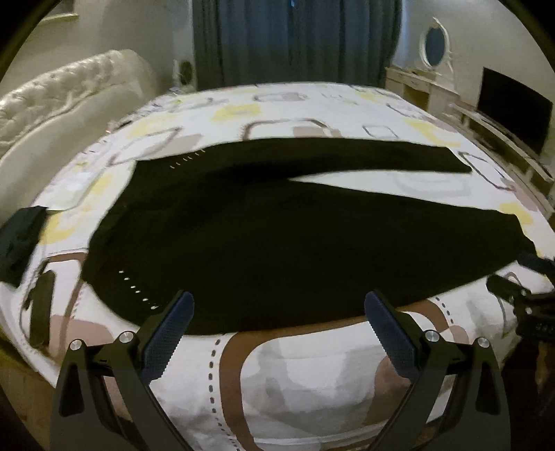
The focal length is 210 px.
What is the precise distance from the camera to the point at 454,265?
0.221 metres

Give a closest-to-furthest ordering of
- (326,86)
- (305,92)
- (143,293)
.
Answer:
(143,293), (305,92), (326,86)

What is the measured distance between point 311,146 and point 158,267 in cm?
36.5

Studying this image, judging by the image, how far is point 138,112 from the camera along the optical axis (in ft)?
3.087

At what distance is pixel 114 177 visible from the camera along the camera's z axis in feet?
1.404

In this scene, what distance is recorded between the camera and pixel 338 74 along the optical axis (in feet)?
7.484

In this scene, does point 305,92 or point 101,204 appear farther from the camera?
point 305,92

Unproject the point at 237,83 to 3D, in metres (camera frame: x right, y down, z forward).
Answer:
(-0.561, -2.017, 2.329)

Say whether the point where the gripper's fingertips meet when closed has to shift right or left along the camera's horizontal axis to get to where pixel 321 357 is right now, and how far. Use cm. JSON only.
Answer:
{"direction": "right", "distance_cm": 3.9}

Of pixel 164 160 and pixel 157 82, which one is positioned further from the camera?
pixel 157 82

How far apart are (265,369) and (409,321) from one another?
5.47 inches

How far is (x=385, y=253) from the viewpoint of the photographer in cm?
24.1

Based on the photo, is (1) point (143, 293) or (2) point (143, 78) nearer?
(1) point (143, 293)

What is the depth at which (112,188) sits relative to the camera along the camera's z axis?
0.390 metres

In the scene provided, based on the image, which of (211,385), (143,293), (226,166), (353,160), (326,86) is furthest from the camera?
(326,86)

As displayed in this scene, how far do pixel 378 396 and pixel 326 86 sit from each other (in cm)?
157.3

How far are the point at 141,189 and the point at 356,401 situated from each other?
1.545 feet

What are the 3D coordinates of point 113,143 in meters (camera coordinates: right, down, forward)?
(-0.721, -0.384, 0.652)

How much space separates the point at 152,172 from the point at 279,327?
0.412m

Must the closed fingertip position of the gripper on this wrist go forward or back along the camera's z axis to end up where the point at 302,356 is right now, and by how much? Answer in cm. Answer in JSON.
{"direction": "forward", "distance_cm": 3.8}

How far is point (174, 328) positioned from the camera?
83 millimetres

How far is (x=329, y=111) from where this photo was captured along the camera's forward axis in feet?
2.275

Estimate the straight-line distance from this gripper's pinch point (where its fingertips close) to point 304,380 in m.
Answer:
0.100

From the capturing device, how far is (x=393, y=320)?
0.251ft

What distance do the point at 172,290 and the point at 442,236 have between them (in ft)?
1.226

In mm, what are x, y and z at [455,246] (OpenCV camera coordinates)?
(269, 22, 241)

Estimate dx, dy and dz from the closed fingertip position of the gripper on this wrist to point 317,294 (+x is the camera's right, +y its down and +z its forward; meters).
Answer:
(0.040, 0.029, 0.080)
